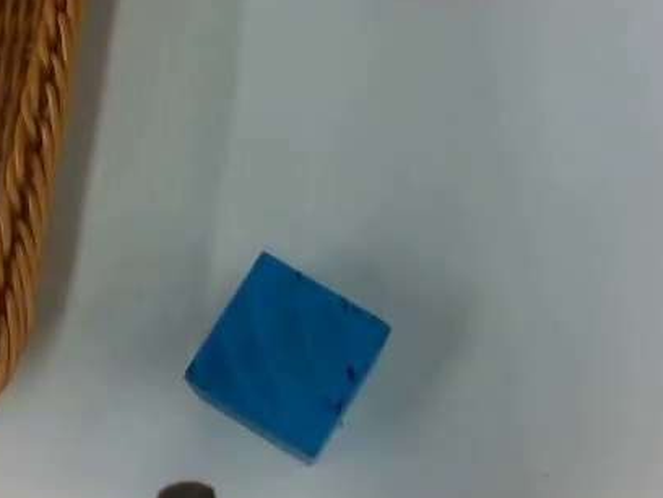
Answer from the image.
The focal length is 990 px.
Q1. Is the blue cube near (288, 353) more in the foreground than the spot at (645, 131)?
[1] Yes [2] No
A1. 1

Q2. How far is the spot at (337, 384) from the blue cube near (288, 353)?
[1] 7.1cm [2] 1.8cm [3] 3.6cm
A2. 2

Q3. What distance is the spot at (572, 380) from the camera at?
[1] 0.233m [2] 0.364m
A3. 2

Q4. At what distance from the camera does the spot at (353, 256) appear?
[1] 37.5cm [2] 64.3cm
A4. 1

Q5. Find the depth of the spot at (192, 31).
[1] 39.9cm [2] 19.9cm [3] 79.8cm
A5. 1

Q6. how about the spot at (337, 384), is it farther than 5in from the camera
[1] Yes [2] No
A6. 1

